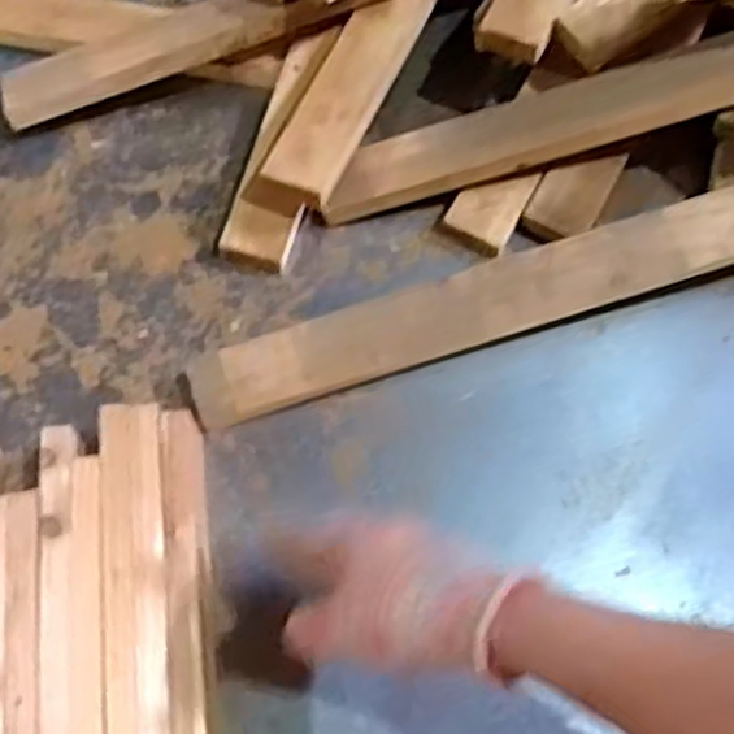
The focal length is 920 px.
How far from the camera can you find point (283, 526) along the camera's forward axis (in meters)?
0.63

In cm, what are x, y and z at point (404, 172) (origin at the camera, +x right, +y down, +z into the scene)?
(2.9, -14.8, 71.8)

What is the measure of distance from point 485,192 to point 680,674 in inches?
17.27

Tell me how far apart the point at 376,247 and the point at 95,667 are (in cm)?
37.2

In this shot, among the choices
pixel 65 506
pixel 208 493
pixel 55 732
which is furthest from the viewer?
pixel 208 493

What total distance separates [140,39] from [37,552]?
417 millimetres

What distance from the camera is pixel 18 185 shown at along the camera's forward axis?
0.75m

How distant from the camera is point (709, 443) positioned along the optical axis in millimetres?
682

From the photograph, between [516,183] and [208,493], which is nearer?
[208,493]

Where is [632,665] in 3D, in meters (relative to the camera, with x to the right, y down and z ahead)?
(0.118, 0.133, 0.404)

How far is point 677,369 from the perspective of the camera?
2.298 feet

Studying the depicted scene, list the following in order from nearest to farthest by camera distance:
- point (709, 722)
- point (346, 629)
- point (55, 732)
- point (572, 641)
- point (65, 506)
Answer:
point (709, 722)
point (572, 641)
point (346, 629)
point (55, 732)
point (65, 506)

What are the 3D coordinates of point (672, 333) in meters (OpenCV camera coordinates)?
(0.236, -0.025, 0.716)

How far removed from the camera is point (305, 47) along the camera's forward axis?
0.78 metres

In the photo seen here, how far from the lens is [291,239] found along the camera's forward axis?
2.353ft

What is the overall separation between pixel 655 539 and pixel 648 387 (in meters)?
0.12

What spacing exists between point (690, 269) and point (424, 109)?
0.27m

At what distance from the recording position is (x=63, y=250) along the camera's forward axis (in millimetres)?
724

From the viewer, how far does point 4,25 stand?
793 millimetres

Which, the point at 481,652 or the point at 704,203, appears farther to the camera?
the point at 704,203

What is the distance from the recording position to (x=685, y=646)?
392 mm

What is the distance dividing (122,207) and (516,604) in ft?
1.56

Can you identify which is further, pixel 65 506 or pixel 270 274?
pixel 270 274
